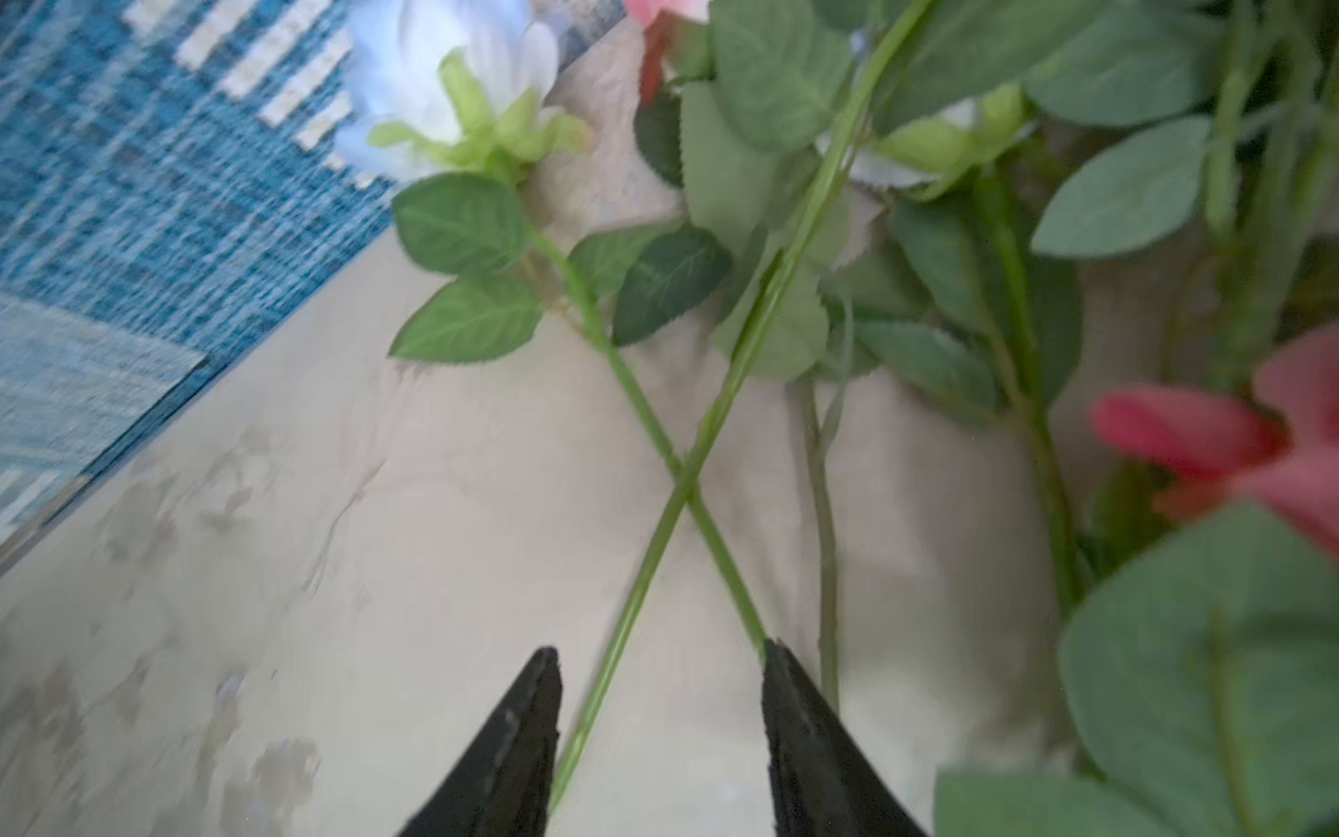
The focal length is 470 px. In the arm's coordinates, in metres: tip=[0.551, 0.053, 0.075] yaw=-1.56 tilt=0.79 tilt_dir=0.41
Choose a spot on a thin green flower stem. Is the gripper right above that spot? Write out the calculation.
Thin green flower stem: pixel (694, 463)
Spot straight below the gripper: (720, 635)
Gap right in the picture ≈ -0.003 m
Gap up in the picture ≈ 0.047 m
Picture right, in the arm's axes = (cos(yaw), sin(yaw)) = (cos(-1.56), sin(-1.56)) = (0.011, -1.000)
Picture up, in the arm's axes = (-sin(yaw), cos(yaw)) = (1.000, 0.011)
Move = gap right × picture right + gap up × picture up = -0.003 × (0.011, -1.000) + 0.047 × (1.000, 0.011) = (0.047, 0.004) m
Target = tip + move = (0.551, 0.053) + (0.047, 0.004) = (0.598, 0.057) m
Length of the move = √(0.047² + 0.004²) = 0.047 m
Lined up (within 0.02 m)? 0.047 ≥ 0.02, so no
